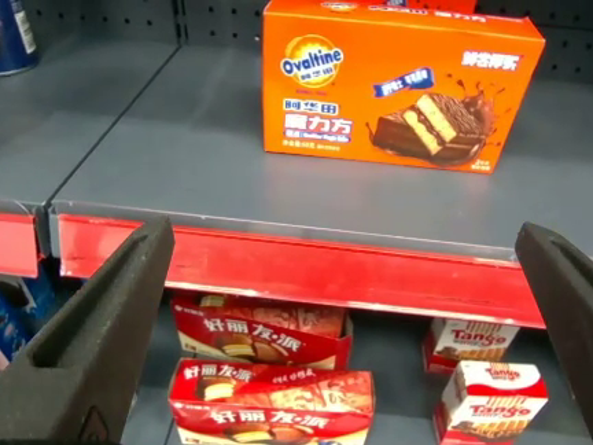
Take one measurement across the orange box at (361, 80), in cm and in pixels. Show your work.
Physical span: about 17.5 cm
Endpoints: (263, 70), (521, 97)
Span in pixels = sqrt((521 - 263)^2 + (97 - 70)^2) = 259 px
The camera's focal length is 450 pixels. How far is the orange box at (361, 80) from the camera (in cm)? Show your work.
Distance = focal length * physical span / span in pixels = 450 * 17.5 / 259 = 30.4 cm
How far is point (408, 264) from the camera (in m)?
0.28
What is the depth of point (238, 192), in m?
0.31
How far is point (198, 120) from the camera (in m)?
0.38
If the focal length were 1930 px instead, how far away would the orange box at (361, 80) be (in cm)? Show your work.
Distance = focal length * physical span / span in pixels = 1930 * 17.5 / 259 = 130.4 cm
